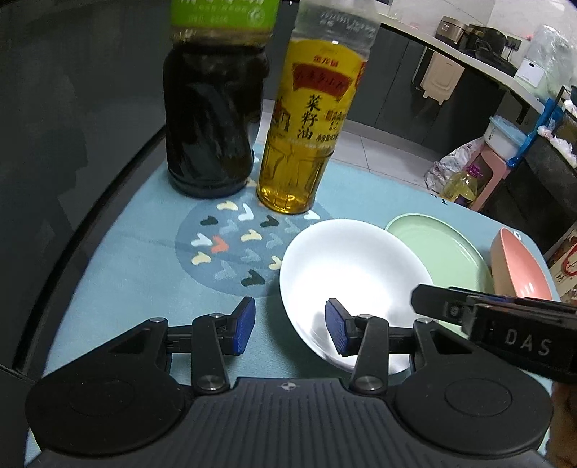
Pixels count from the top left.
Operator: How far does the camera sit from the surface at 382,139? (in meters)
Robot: Around 1.472 m.
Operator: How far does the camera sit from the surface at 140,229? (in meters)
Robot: Around 0.187 m.
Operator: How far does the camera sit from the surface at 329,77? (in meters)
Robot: Around 0.140 m.
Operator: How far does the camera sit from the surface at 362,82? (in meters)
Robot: Around 1.229 m.
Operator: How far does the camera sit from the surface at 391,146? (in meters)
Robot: Around 1.499 m.
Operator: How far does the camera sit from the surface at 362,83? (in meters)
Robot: Around 1.232 m.
